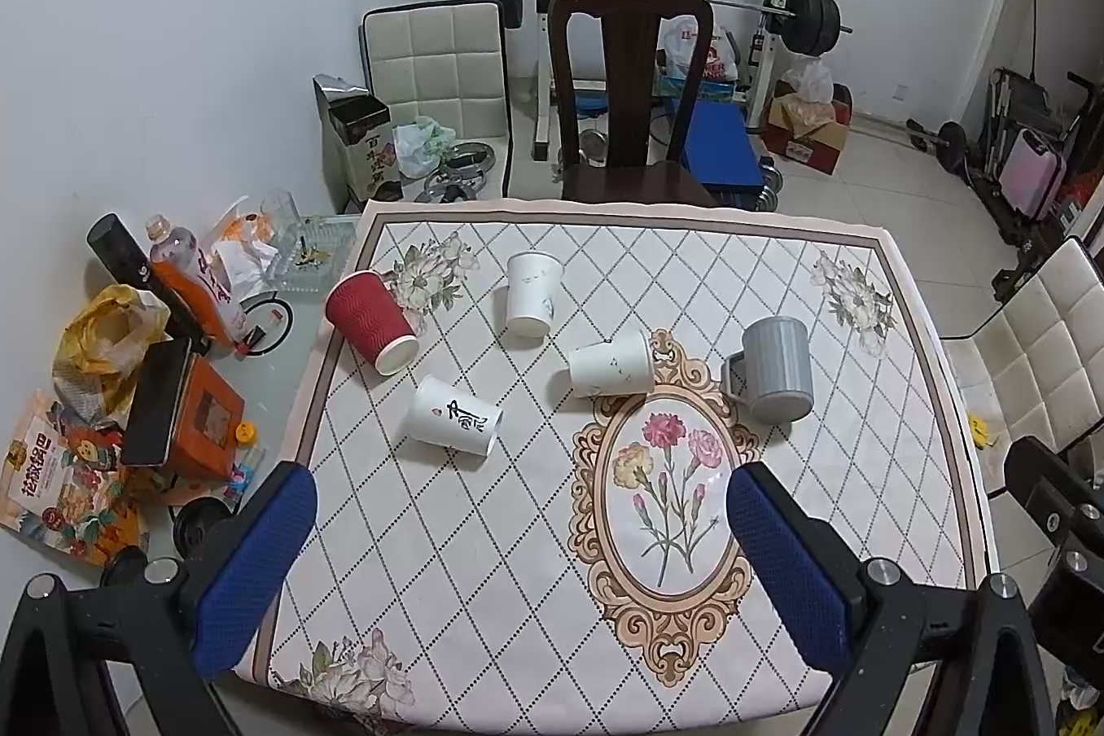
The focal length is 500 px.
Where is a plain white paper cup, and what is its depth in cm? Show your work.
Position in the image: (532, 292)
Edges: (520, 339), (538, 252)
Apparent size = √((538 - 520)² + (339 - 252)²) = 89 px
True size ≈ 10.8 cm
Depth = focal length × true size / apparent size = 500 × 10.8 / 89 = 60.7 cm
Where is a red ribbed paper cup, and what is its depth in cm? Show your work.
Position in the image: (373, 322)
Edges: (340, 281), (409, 364)
Apparent size = √((409 - 340)² + (364 - 281)²) = 108 px
True size ≈ 13.1 cm
Depth = focal length × true size / apparent size = 500 × 13.1 / 108 = 60.6 cm
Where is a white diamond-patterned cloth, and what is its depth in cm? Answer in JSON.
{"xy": [481, 566], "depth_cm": 45.7}
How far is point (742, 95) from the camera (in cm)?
205.7
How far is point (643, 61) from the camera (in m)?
1.11
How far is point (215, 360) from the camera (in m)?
0.63
